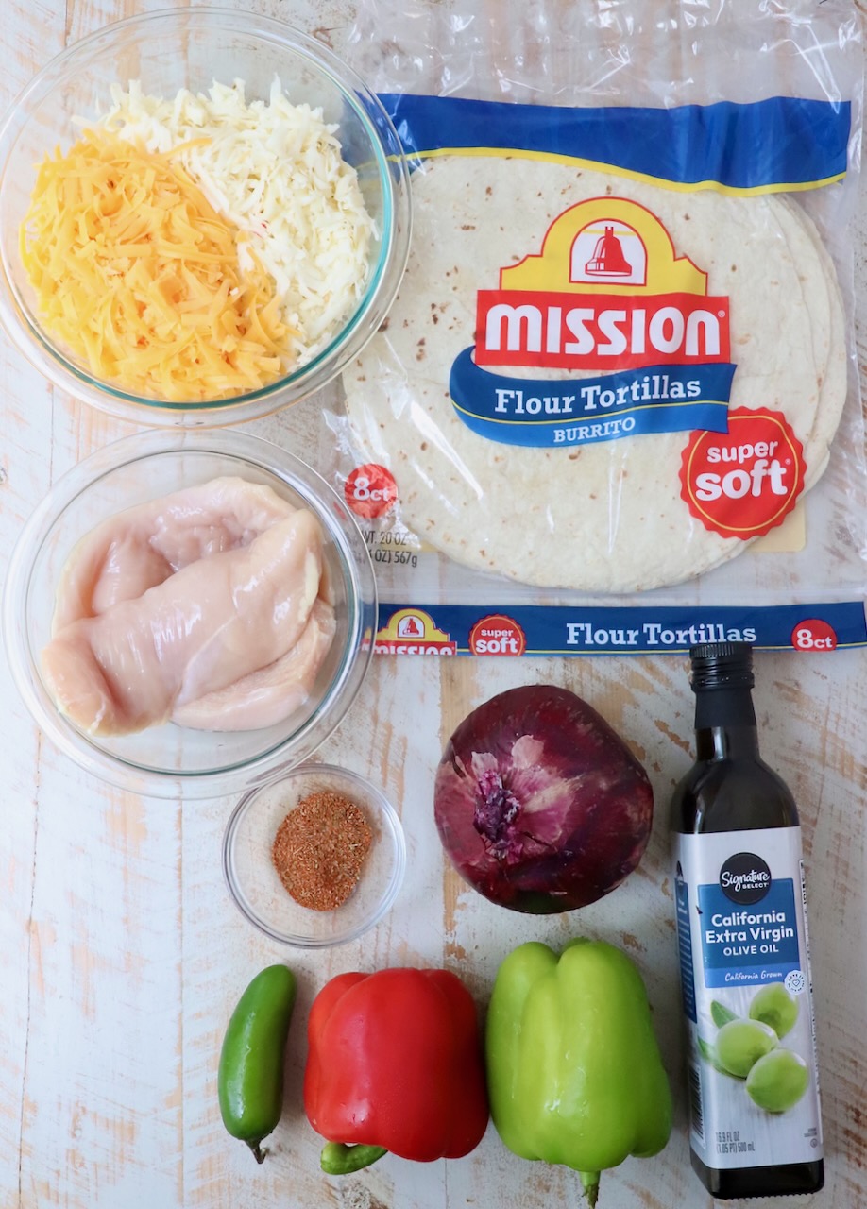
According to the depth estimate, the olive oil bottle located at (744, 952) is 0.609 m from the camera.
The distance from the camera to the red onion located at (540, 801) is 0.612 m.
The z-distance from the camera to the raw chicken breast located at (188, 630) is 0.632 m.
